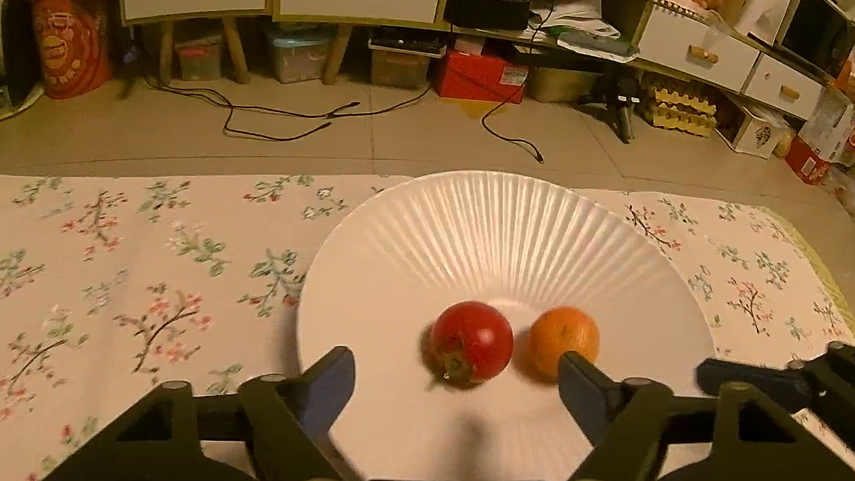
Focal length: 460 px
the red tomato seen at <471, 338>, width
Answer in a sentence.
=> The physical width of the red tomato seen at <471, 338> comes out to 1.5 in.
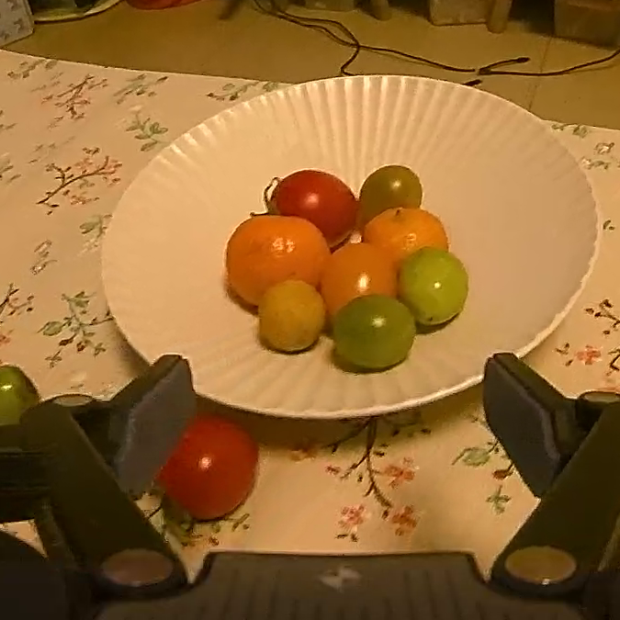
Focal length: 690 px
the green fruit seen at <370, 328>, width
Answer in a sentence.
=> The physical width of the green fruit seen at <370, 328> comes out to 1.1 in.
